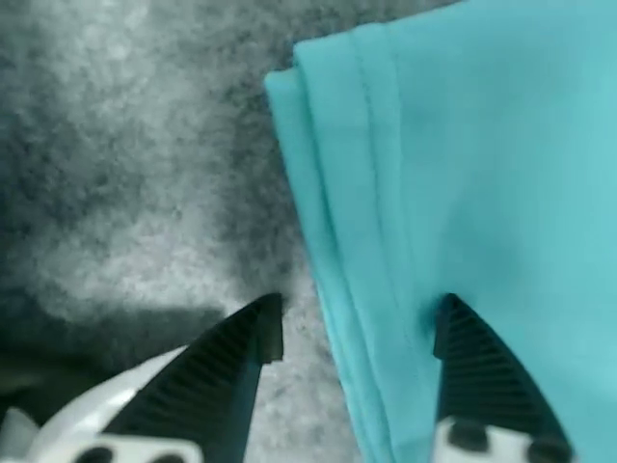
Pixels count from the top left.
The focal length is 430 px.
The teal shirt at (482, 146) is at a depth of 10.8 cm.
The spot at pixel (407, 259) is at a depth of 11.7 cm.
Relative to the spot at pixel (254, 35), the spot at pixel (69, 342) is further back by 2.9 cm.
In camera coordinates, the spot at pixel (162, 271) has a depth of 12.0 cm.
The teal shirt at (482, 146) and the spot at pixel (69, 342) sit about 12.6 cm from each other.
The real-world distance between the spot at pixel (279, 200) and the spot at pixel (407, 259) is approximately 3.8 cm.
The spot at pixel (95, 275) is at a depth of 12.0 cm.
